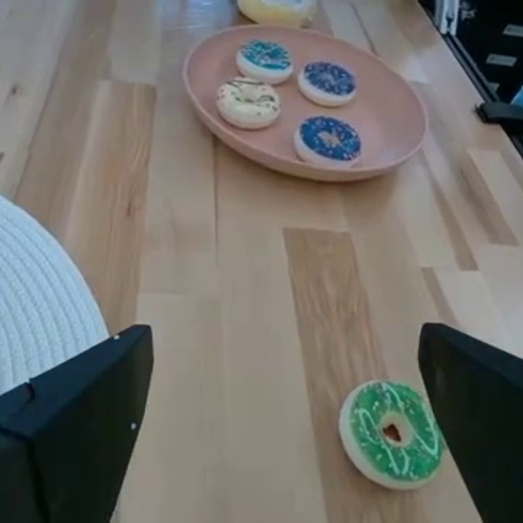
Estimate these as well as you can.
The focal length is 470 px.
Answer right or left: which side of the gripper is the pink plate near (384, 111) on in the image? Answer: Right
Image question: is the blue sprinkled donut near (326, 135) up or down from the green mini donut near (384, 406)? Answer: Up
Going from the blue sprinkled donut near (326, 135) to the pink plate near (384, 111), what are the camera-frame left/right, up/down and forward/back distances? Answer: Right 59 mm, up 37 mm and forward 57 mm
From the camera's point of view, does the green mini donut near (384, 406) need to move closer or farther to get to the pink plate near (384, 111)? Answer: Farther
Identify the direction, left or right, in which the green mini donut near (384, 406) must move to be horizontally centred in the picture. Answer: Left
